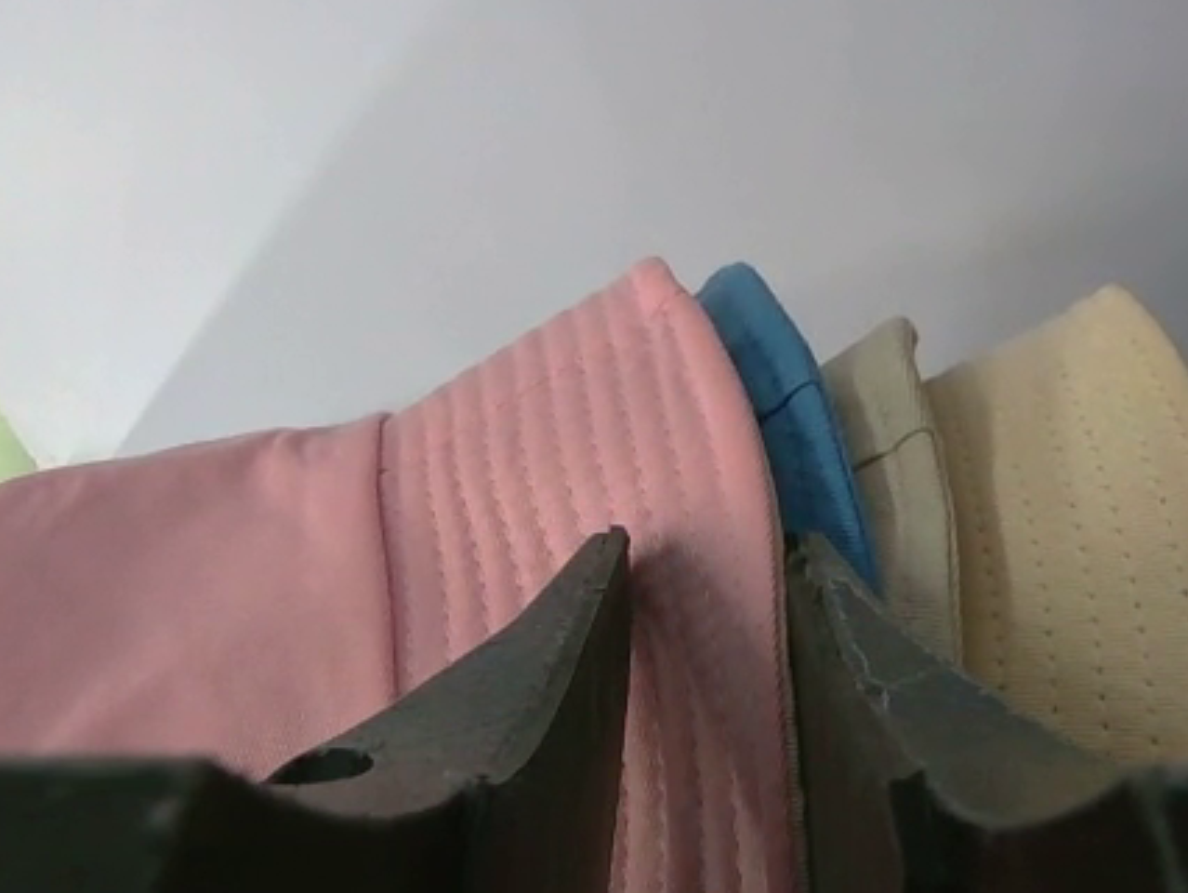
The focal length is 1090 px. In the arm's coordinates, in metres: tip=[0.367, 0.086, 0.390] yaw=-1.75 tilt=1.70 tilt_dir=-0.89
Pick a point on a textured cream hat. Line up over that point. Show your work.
Textured cream hat: pixel (1125, 618)
Spot straight below the gripper: (948, 616)
Offset right in the image ≈ 0.004 m
Offset up in the image ≈ 0.002 m
Image right, in the arm's axes = (cos(yaw), sin(yaw)) = (cos(-1.75), sin(-1.75)) = (-0.178, -0.984)
Image up, in the arm's axes = (-sin(yaw), cos(yaw)) = (0.984, -0.178)
Move = offset right * image right + offset up * image up = 0.004 * (-0.178, -0.984) + 0.002 * (0.984, -0.178) = (0.001, -0.004) m
Target = tip + move = (0.367, 0.086) + (0.001, -0.004) = (0.368, 0.082) m
Distance to move = sqrt(0.001^2 + (-0.004)^2) = 0.004 m
Lined up before moving (within 0.02 m)? 0.004 < 0.02, so yes
